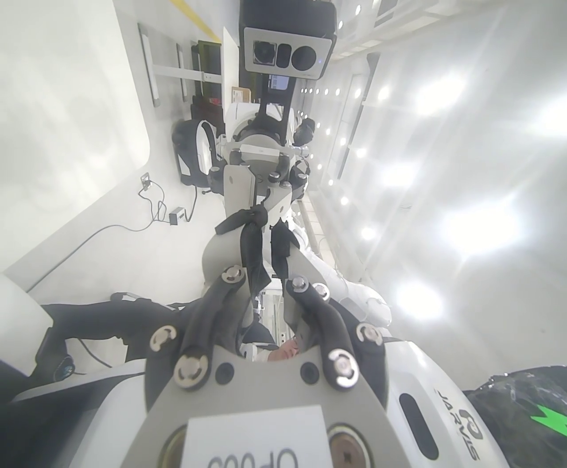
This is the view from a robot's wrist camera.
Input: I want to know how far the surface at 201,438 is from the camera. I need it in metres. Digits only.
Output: 0.047
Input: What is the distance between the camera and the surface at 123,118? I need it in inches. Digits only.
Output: 14.7
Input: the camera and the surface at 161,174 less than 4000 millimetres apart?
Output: yes
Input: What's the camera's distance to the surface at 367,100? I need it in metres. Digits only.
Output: 4.921
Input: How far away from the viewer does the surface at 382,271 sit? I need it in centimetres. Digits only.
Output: 468.6
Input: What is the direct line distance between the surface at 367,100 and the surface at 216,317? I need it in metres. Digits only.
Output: 6.331
